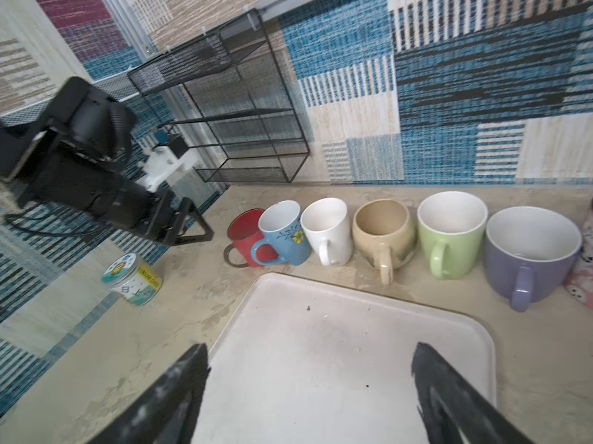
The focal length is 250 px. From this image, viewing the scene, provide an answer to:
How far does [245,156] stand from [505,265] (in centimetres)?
70.0

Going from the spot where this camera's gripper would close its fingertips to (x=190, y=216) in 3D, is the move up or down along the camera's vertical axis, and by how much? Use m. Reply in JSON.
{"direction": "up", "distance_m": 0.058}

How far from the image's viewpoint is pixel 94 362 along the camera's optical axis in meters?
0.522

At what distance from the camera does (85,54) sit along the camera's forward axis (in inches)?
24.48

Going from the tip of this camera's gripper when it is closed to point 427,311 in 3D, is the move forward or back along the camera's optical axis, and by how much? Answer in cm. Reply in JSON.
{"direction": "forward", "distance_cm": 24.3}

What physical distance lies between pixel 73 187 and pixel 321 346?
0.355 m

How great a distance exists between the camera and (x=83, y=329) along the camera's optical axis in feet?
2.124

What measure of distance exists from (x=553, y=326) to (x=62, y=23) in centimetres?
103.3

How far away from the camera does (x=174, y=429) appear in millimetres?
81

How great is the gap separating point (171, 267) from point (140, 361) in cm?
23.3

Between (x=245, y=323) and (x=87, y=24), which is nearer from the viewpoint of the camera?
(x=245, y=323)

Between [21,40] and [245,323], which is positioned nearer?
[245,323]

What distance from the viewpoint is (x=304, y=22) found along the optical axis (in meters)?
0.485

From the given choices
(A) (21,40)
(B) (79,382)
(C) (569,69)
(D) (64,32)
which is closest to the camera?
(C) (569,69)

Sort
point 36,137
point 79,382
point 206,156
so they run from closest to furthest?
point 36,137, point 79,382, point 206,156

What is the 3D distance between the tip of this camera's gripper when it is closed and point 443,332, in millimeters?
305

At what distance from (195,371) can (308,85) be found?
590mm

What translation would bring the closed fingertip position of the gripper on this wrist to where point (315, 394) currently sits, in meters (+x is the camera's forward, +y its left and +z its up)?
(0.231, -0.020, -0.160)

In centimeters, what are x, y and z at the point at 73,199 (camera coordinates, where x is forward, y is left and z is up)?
(28.4, 24.0, 2.2)

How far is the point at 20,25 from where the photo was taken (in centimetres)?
53.9

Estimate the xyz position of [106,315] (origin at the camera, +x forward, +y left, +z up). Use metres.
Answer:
(0.621, 0.446, -0.205)

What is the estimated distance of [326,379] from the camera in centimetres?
33.5

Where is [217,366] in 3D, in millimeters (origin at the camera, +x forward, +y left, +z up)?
(410, 125, -216)

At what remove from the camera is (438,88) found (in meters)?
0.444

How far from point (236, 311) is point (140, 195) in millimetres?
244

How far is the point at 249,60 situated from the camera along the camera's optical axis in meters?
0.595

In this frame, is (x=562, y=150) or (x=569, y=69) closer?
(x=569, y=69)
